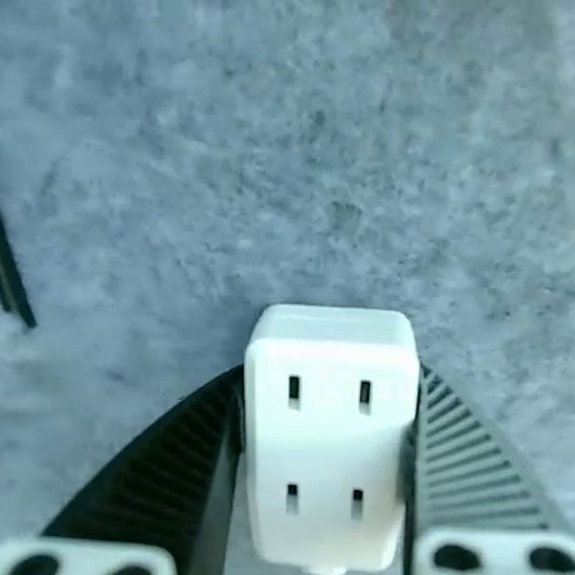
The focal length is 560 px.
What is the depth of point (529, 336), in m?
0.13
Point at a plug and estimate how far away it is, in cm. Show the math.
Location: (331, 374)
Edges: (247, 437), (402, 446)
Apparent size = √((402 - 247)² + (446 - 437)²) = 155 px
Actual size ≈ 3.1 cm
Depth = focal length × actual size / apparent size = 560 × 3.1 / 155 = 11.2 cm
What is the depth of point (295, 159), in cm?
11.1
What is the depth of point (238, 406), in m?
0.12
